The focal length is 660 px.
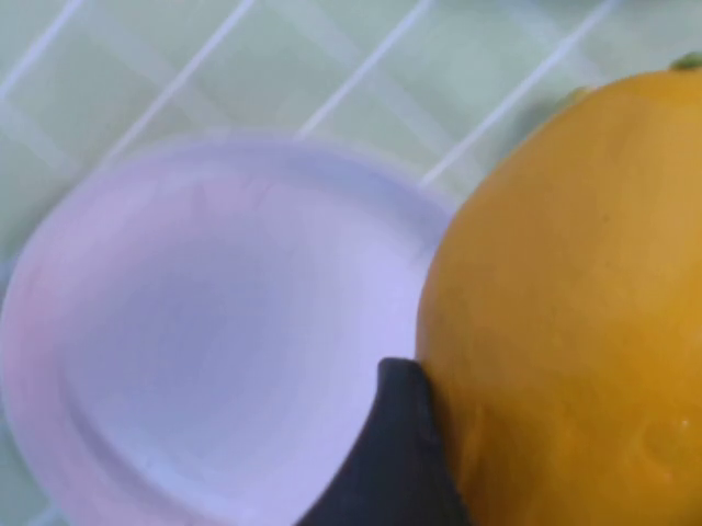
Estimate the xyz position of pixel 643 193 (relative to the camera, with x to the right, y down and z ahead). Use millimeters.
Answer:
(35, -9, 79)

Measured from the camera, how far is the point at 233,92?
0.221 metres

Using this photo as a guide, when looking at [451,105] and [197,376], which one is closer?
[451,105]

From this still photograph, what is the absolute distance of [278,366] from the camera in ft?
0.799

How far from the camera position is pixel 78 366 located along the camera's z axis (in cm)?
24.5

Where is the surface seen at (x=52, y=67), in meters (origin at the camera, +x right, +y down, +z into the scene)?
(-0.099, -0.069, 0.225)

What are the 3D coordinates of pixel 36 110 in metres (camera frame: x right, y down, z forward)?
(-0.106, -0.056, 0.229)

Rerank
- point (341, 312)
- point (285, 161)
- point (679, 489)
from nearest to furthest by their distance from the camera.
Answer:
point (679, 489), point (285, 161), point (341, 312)

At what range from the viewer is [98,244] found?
22.4 centimetres

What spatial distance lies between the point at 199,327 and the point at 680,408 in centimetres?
19.0

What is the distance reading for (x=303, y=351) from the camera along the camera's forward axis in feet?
0.790

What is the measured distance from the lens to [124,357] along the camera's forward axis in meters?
0.246

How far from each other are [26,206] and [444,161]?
14.9cm

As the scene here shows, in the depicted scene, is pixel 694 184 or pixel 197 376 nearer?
pixel 694 184

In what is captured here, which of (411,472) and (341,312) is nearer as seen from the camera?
(411,472)

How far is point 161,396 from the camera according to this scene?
9.85 inches

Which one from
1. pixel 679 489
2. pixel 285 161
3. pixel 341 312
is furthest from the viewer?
pixel 341 312

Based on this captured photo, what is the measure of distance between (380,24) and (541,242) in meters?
0.147

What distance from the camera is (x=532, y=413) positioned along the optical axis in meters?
0.082

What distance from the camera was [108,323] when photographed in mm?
241

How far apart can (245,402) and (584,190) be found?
0.618 ft
